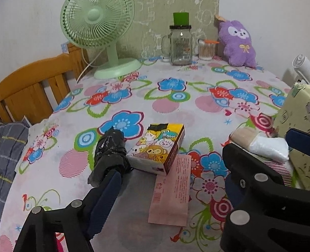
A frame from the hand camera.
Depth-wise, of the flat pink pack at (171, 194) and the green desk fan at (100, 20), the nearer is the flat pink pack.
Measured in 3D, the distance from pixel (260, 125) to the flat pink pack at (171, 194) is 20.2 centimeters.
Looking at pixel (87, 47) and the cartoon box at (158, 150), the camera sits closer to the cartoon box at (158, 150).
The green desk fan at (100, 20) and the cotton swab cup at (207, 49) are 39.0 centimeters apart.
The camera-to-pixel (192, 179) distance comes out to 17.5 centimeters.
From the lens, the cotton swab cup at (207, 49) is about 50.9 centimeters away.
